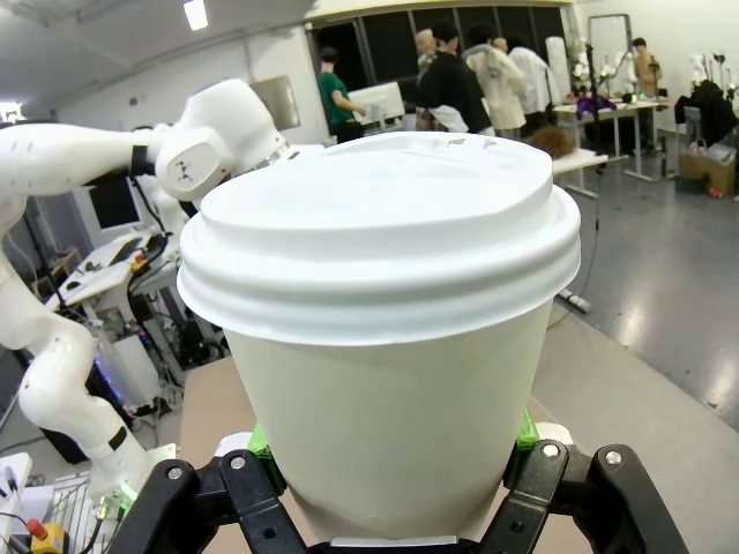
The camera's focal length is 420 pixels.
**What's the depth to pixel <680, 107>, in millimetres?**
Approx. 3310 mm

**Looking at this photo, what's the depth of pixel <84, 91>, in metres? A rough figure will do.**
Approx. 4.67 m

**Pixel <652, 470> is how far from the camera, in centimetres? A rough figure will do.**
Approx. 121 cm

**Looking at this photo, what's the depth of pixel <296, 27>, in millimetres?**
Approx. 5606 mm

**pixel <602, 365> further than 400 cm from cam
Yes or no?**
No

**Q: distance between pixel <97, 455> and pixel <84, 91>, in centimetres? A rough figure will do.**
Approx. 630 cm

